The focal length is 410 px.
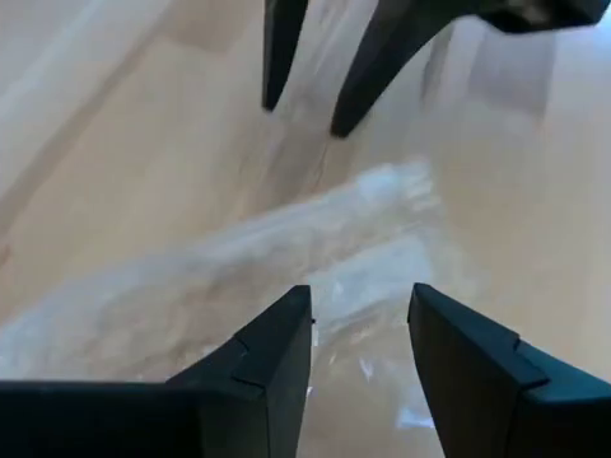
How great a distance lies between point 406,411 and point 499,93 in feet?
0.578

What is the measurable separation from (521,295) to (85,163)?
0.688ft

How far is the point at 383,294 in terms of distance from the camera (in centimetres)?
17.5

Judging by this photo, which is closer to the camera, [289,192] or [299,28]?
[299,28]

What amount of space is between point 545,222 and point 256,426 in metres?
0.186

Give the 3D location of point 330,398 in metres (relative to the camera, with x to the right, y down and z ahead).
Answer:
(0.010, 0.065, 0.157)

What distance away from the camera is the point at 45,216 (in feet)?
0.610

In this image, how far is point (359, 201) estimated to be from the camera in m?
0.195

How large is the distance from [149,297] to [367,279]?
9.2 centimetres

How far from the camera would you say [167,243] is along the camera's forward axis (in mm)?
182

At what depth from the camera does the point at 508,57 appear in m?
0.239

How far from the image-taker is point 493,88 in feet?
0.748

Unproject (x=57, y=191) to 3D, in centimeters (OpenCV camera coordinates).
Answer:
(-11.5, -1.7, 19.2)

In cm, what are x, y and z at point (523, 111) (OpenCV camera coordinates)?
(11.9, -6.4, 22.1)

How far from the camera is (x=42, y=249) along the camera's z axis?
0.179m

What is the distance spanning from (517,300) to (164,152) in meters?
0.177

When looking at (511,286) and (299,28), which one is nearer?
(299,28)

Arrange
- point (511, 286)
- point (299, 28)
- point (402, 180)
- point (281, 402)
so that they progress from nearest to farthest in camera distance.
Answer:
point (281, 402) < point (299, 28) < point (511, 286) < point (402, 180)

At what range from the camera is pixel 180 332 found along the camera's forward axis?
0.545 feet

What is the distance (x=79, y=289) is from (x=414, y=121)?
178 mm

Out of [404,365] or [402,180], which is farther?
[402,180]

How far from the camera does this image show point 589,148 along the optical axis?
0.696ft

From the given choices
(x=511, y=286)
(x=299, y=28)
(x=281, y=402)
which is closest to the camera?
(x=281, y=402)
